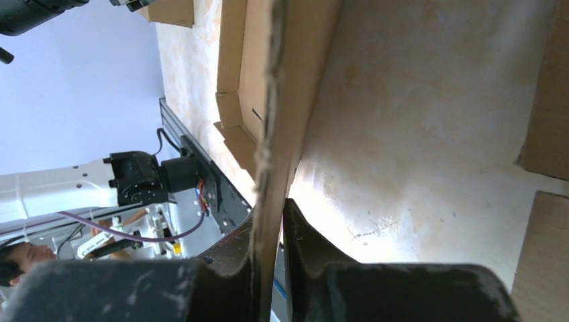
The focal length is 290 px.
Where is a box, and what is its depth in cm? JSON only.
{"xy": [237, 19], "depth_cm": 27.6}
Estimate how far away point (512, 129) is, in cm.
12.2
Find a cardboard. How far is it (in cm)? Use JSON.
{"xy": [180, 15], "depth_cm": 40.1}
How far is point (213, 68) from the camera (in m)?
0.395
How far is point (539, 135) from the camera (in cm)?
8.9
